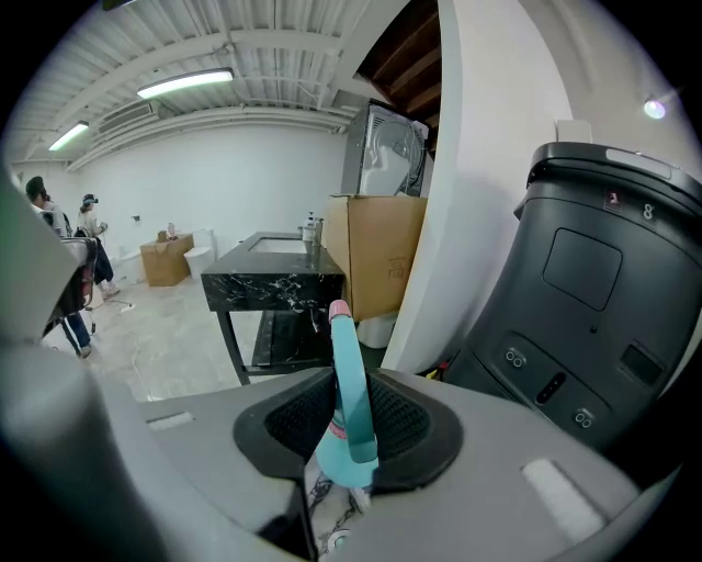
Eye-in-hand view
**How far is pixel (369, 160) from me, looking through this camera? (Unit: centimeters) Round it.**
105

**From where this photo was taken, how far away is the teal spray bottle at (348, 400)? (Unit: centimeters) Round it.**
8

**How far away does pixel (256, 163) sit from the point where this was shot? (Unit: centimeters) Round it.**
209

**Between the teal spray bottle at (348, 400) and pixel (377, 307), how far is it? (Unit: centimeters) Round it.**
58

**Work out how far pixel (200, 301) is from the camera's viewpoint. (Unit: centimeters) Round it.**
159

